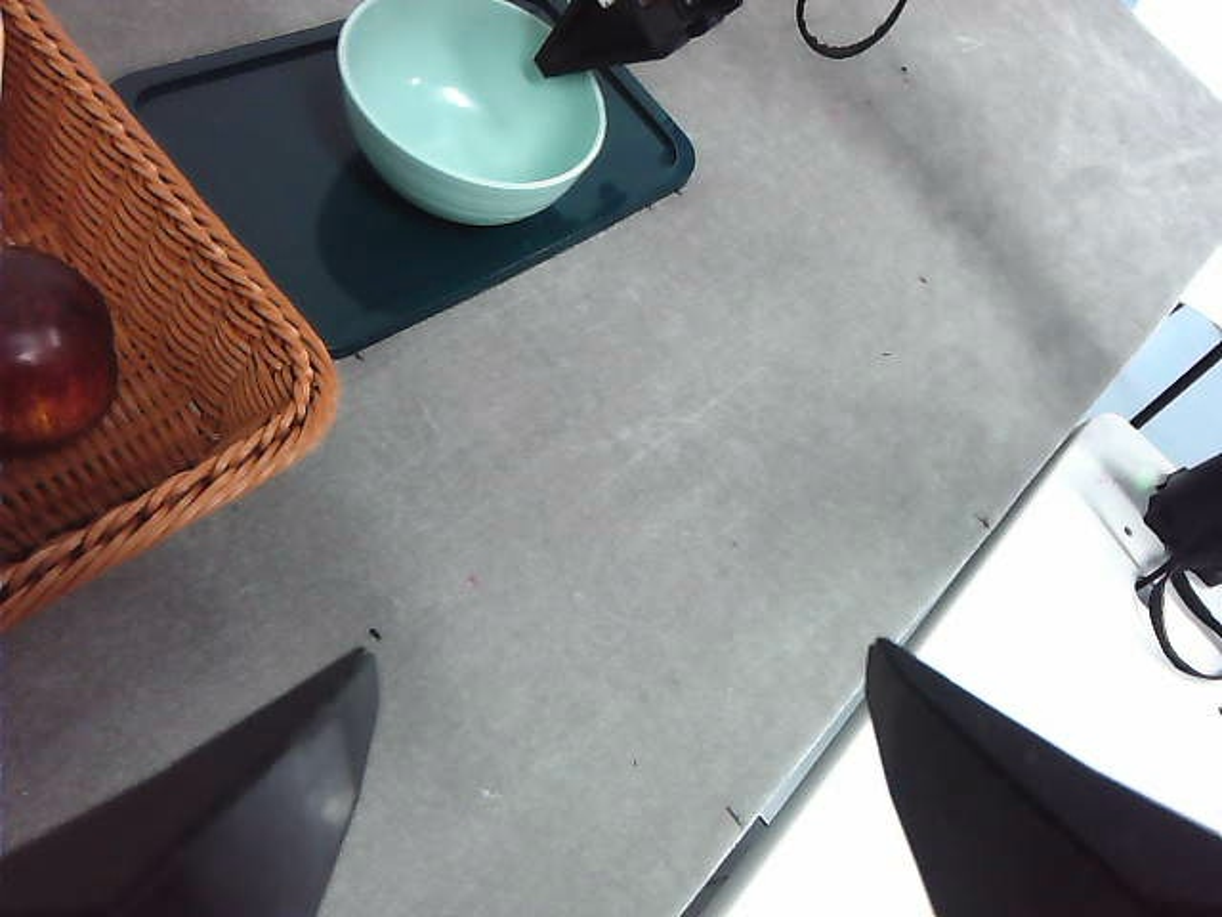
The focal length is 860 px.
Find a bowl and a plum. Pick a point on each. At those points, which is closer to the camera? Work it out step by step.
Bowl: pixel (468, 106), depth ~ 45.1 cm
Plum: pixel (48, 348), depth ~ 27.0 cm
Depths: 27.0 < 45.1
Closer: plum
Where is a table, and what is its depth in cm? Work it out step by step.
Location: (632, 440)
Edges: (464, 306), (837, 723)
Span in pixels = sqrt((837 - 464)**2 + (723 - 306)**2) = 559 px
Physical span ~ 25.5 cm
Distance = focal length * physical span / span in pixels = 860 * 25.5 / 559 = 39.2 cm
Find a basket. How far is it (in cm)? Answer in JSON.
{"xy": [189, 365], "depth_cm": 32.8}
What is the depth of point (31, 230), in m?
0.339
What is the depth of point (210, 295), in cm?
30.9
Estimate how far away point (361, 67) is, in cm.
40.0
